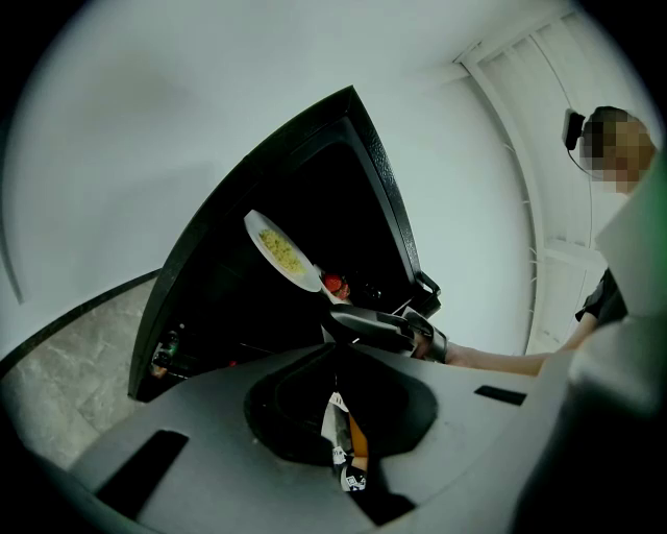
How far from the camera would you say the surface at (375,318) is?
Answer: Roughly 16.5 cm.
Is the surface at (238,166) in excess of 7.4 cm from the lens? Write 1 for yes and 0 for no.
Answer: 1
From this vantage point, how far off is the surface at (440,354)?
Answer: Its depth is about 14.2 cm.
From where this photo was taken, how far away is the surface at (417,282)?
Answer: I'd estimate 31.0 cm.
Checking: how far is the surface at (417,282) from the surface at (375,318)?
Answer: Just about 19.7 cm.
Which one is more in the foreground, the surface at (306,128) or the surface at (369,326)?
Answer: The surface at (306,128) is nearer.
